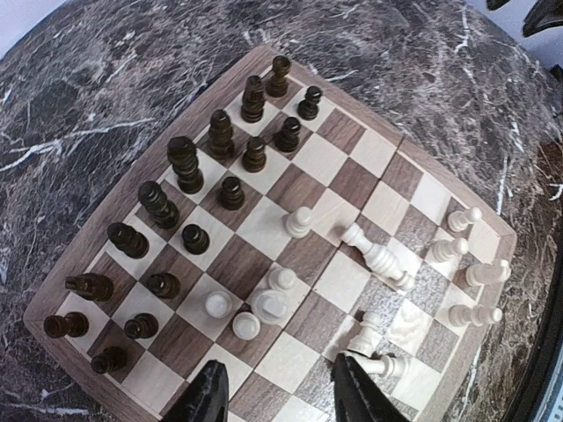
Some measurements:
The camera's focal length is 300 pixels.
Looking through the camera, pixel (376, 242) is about 19.4 cm away.
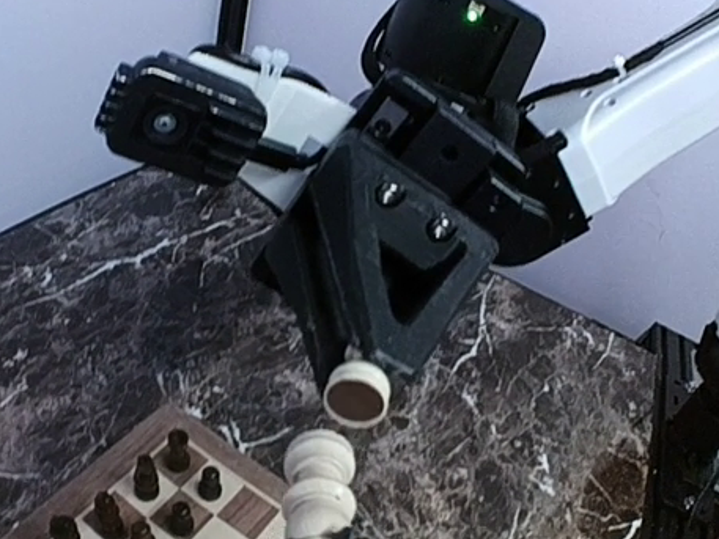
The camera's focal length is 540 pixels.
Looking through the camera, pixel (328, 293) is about 15.1 cm away.
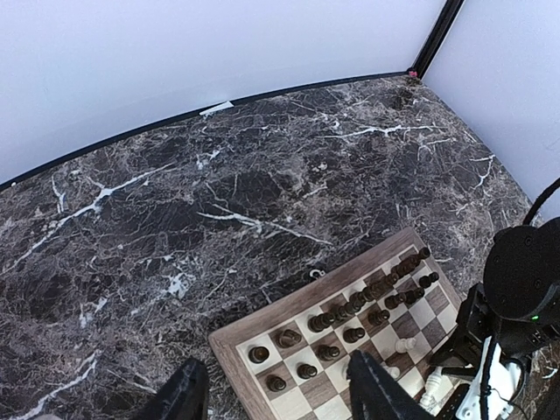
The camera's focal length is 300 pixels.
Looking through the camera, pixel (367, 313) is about 30.1 cm away.
